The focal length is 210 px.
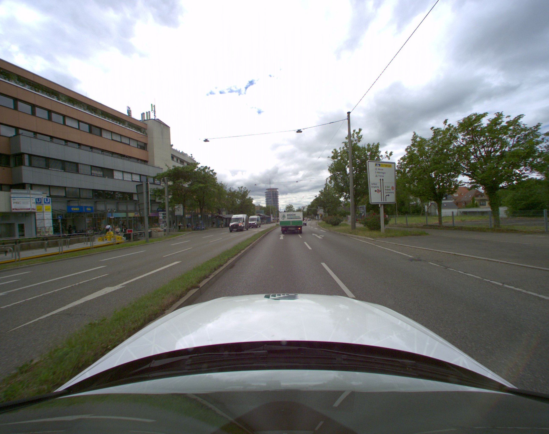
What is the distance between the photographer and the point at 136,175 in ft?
133

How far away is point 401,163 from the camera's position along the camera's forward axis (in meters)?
18.4

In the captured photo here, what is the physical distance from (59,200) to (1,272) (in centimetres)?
2828

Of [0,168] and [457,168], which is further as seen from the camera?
[0,168]

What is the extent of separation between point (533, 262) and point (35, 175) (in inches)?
1762

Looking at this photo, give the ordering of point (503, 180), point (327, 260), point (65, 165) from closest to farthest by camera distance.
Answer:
1. point (327, 260)
2. point (503, 180)
3. point (65, 165)

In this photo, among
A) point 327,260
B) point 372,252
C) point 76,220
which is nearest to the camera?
point 327,260

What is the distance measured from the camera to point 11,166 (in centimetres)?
2688

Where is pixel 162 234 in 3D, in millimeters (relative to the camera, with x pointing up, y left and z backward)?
(-2344, 14782, -26315)

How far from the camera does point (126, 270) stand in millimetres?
7046

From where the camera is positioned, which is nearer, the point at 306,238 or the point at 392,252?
the point at 392,252

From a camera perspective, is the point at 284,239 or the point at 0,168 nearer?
the point at 284,239

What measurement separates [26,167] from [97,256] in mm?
26874

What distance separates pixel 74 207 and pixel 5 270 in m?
25.6

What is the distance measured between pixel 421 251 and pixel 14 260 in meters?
19.5

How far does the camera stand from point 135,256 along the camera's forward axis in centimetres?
1059

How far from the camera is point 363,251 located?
892cm

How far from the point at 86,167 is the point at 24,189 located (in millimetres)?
7704

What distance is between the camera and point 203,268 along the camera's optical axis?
5.27 metres

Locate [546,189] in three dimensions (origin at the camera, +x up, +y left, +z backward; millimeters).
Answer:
(3475, -35261, -27051)

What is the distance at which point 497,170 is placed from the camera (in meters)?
11.7

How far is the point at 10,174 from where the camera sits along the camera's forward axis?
26440 mm

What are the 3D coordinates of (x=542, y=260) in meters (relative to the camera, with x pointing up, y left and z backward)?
(-1.23, -7.35, -5.71)
